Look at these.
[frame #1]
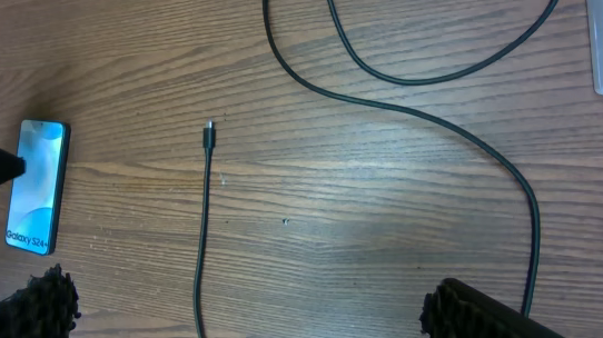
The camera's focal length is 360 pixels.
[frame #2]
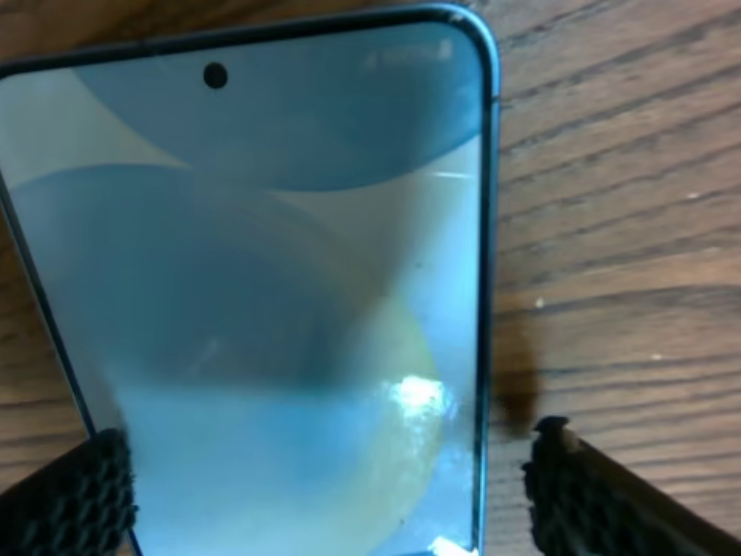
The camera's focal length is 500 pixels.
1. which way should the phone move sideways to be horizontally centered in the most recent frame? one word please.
right
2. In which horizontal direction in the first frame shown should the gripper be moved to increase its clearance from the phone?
right
